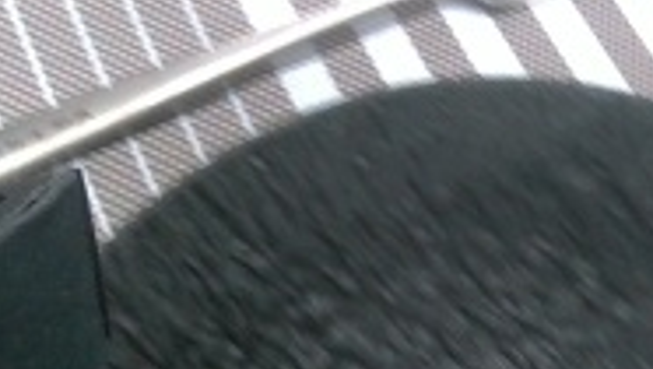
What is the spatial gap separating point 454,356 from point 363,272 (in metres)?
0.025

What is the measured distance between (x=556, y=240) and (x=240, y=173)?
0.065m

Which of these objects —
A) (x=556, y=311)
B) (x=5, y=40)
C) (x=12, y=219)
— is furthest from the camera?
(x=5, y=40)

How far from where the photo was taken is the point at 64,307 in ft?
0.272

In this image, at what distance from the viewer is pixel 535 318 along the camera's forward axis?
5.89 inches

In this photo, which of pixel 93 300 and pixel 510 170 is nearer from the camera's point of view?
pixel 93 300

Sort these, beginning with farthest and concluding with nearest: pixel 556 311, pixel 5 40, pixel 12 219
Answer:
1. pixel 5 40
2. pixel 556 311
3. pixel 12 219

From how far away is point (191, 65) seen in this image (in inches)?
7.55

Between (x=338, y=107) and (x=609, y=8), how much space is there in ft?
0.291

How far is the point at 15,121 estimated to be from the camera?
0.186 meters

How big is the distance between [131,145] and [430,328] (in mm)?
81

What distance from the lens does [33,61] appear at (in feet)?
0.634

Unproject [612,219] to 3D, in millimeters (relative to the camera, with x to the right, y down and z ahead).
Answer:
(60, 7, 154)

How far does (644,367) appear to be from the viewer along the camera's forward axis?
0.474 ft

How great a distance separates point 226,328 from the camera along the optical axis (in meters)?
0.147

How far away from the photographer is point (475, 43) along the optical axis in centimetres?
19.4

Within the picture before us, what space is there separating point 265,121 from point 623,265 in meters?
0.088

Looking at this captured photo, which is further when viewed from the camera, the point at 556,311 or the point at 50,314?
the point at 556,311

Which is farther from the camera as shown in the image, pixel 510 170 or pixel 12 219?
pixel 510 170

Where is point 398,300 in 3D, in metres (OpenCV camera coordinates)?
(0.015, 0.023, 0.151)

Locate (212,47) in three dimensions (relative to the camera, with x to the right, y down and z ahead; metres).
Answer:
(-0.026, -0.032, 0.194)

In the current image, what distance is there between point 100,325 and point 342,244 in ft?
0.231

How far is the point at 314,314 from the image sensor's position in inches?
5.88
